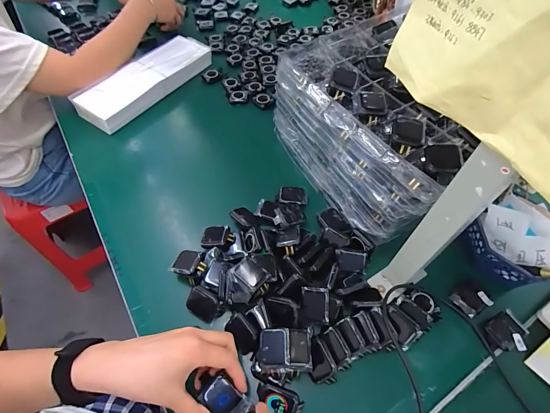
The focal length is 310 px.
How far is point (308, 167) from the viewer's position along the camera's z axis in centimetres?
52.4

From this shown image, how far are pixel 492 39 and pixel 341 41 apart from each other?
13.91 inches

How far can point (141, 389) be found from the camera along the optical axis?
0.967 feet

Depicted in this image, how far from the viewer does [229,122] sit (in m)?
0.685

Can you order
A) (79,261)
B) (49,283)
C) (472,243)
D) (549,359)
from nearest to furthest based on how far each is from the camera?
(549,359)
(472,243)
(79,261)
(49,283)

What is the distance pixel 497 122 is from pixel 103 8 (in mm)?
1145

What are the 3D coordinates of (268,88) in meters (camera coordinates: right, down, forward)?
(-0.014, -0.260, 0.686)

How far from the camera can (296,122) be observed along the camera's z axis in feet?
1.627

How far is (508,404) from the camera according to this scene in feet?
1.166

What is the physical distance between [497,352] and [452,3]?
398 mm

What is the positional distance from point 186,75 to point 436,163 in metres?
0.577

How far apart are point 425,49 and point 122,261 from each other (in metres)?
0.470

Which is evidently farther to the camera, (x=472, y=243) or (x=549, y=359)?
(x=472, y=243)

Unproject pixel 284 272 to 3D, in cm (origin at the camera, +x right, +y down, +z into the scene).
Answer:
(1.3, 9.0, 42.7)

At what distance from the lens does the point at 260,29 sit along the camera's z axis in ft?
2.718

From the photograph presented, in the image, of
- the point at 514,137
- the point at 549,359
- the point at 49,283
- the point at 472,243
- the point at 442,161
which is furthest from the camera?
the point at 49,283

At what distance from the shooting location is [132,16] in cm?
71.3

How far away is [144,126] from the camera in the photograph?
670 millimetres

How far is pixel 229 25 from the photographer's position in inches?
33.05

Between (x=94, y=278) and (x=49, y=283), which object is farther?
(x=49, y=283)

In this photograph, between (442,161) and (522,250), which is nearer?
(442,161)

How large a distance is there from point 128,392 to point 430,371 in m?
0.340

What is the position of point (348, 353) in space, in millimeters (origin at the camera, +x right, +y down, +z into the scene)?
(89, 176, 372)
